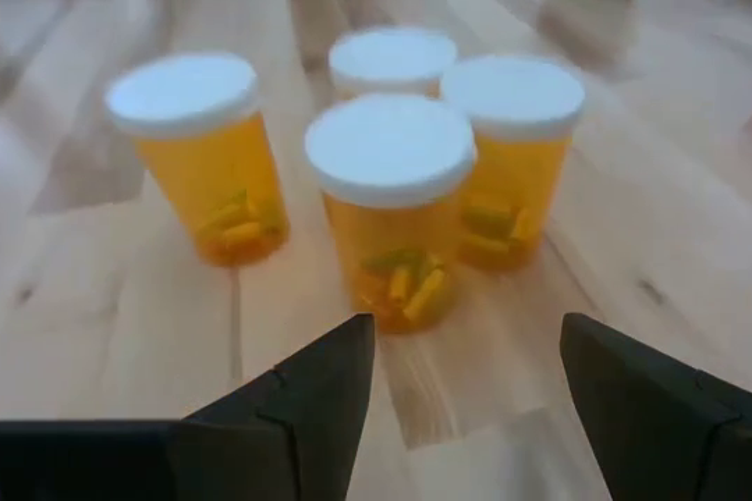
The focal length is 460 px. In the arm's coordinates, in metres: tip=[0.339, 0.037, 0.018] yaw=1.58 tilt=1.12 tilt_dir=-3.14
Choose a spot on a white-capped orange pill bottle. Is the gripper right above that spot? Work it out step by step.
White-capped orange pill bottle: at (389, 144)
Where the gripper would land: (460, 403)
Error right in the picture ~ -0.020 m
Error up in the picture ~ 0.039 m
Picture right, in the arm's axes = (cos(yaw), sin(yaw)) = (cos(1.58), sin(1.58)) = (-0.009, 1.000)
Picture up, in the arm's axes = (-sin(yaw), cos(yaw)) = (-1.000, -0.009)
Move = error right * picture right + error up * picture up = -0.020 * (-0.009, 1.000) + 0.039 * (-1.000, -0.009) = (-0.039, -0.020) m
Target = tip + move = (0.339, 0.037) + (-0.039, -0.020) = (0.300, 0.017) m
Length of the move = sqrt((-0.039)**2 + (-0.020)**2) = 0.044 m
Lined up (within 0.02 m)? 0.044 >= 0.02, so no
